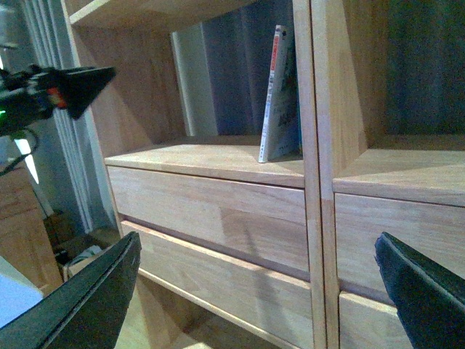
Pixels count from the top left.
### From the gripper's fingertips, is the drawer fronts at (x=219, y=211) at most 280 mm away in a straight line?
nope

### To line up with the booklet at (x=275, y=95), should the gripper sidestep left or right?
right

### Which way, up or down in the image, would the booklet at (x=275, y=95) have to slide to end up at the drawer fronts at (x=219, y=211)?
down

